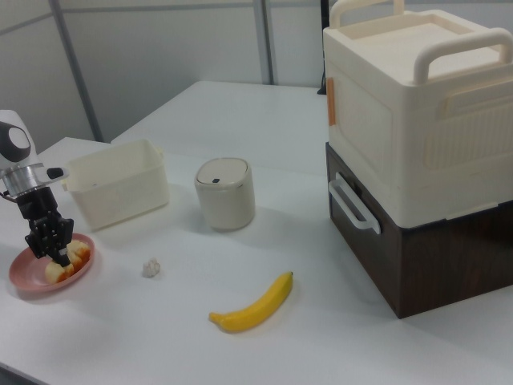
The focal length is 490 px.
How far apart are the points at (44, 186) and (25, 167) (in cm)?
6.1
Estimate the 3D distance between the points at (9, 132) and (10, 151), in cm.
3.7
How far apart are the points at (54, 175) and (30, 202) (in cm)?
7.6
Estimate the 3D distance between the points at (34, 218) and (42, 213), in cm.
3.0
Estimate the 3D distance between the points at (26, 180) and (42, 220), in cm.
9.6
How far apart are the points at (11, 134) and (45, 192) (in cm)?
15.1
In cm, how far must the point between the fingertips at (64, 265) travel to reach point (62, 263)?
1.5
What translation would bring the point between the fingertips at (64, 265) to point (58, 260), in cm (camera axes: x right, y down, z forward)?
-1.0, -1.2, -0.6
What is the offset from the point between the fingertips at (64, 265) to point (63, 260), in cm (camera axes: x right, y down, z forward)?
0.3, -1.2, -1.1
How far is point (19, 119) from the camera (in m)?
1.06
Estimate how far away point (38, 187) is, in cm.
105.7
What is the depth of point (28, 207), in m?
1.04
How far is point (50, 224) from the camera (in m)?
1.07
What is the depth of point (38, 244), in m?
1.09
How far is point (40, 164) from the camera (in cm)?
106.7
